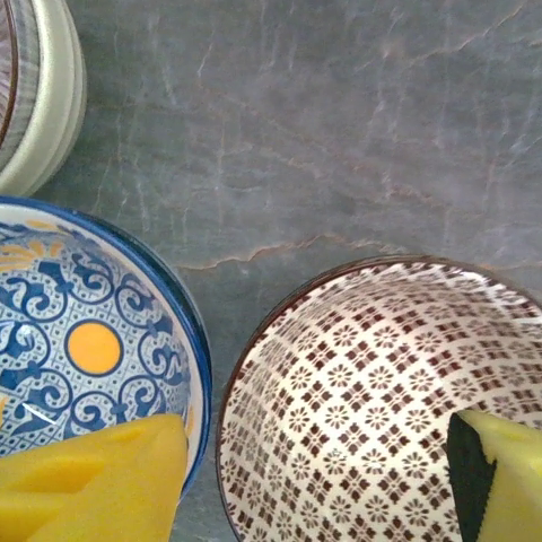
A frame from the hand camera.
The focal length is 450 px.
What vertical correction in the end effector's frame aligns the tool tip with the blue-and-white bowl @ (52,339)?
down by 3 centimeters

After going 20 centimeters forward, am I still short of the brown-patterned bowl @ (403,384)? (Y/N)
N

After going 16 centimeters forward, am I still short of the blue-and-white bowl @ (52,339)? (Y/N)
N

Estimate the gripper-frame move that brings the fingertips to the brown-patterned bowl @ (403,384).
right by 4 centimeters / down by 5 centimeters / forward by 8 centimeters

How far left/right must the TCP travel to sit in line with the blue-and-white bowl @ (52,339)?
left by 11 centimeters

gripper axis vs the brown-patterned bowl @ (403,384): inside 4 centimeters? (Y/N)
N

